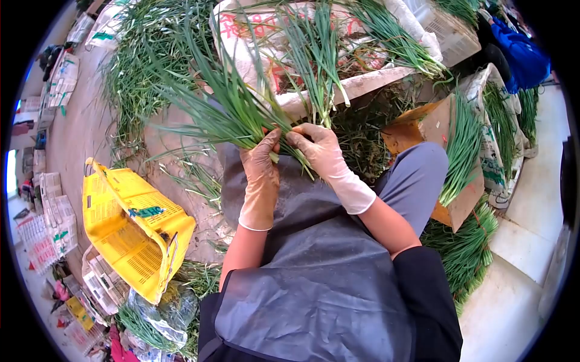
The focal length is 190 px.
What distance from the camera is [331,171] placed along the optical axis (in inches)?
11.87

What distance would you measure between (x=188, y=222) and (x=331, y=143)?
80.2 centimetres

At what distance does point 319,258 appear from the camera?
306 mm

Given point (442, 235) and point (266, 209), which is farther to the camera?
point (442, 235)

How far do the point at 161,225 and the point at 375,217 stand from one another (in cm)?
76.0

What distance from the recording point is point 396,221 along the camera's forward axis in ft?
1.04

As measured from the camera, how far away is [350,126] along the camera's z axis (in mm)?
765

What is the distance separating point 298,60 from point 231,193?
39.2cm

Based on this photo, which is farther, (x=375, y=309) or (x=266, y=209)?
(x=266, y=209)

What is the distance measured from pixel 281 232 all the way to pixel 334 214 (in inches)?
4.79

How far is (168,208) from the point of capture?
0.75m

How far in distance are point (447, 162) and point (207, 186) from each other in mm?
961

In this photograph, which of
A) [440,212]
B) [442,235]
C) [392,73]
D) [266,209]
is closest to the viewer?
[266,209]

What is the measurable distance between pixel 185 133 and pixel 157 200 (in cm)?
59.7

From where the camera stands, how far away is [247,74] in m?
0.41

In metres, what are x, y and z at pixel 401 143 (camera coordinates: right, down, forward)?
(0.442, -0.165, 0.647)

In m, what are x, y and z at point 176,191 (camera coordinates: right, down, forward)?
(-0.615, 0.045, 0.849)

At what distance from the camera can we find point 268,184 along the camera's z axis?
0.32 meters

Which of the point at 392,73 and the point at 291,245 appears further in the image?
the point at 392,73

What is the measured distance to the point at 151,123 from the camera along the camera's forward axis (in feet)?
2.52

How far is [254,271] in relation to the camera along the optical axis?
0.27 metres

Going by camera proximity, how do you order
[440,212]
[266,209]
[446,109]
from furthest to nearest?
[440,212] > [446,109] > [266,209]

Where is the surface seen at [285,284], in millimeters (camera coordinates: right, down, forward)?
(-9, 143, 235)
